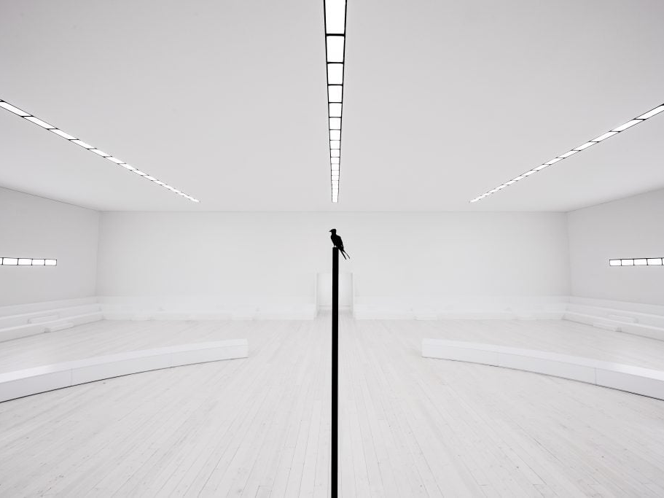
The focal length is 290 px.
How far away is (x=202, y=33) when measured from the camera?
3285mm

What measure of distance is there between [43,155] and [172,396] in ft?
21.7

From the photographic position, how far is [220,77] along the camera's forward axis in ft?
13.3

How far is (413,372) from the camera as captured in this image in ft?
19.5

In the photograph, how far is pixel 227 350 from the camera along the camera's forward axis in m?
6.89

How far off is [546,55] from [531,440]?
15.6ft

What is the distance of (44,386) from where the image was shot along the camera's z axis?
504 centimetres

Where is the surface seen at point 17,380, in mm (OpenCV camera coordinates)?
(-5144, 2145, 4807)

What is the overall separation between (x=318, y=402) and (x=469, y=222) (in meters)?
12.0

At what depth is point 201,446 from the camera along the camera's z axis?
3417 mm

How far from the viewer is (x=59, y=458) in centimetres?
324

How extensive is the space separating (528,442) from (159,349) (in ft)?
22.7

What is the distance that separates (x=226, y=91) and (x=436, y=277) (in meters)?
11.9

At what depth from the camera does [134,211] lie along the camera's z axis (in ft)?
45.5

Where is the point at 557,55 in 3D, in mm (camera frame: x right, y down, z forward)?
(2815, -2404, 3536)

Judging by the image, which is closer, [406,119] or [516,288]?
[406,119]

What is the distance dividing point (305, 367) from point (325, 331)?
3.86m

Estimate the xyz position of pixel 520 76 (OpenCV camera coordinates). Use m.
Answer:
(2.58, -2.37, 3.91)

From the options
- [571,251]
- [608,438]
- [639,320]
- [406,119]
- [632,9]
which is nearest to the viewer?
[632,9]

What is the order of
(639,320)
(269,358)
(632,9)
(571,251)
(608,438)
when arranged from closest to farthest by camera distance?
(632,9)
(608,438)
(269,358)
(639,320)
(571,251)

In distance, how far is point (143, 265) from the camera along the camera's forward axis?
45.0 ft

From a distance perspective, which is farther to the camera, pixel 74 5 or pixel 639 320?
pixel 639 320

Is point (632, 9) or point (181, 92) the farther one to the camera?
point (181, 92)
